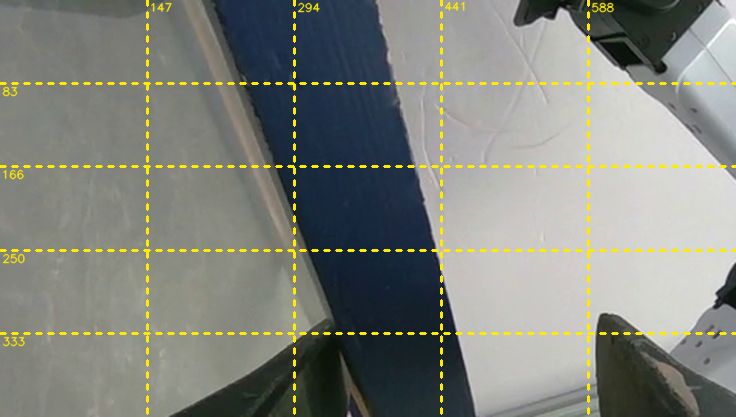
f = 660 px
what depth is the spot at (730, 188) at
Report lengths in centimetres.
Around 67.2 cm.
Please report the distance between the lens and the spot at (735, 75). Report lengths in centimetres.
Depth: 36.4 cm.
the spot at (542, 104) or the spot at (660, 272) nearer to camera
That would be the spot at (542, 104).
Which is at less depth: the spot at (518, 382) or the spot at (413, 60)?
The spot at (413, 60), it seems.
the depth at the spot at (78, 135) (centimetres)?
Maybe 23.1 cm.
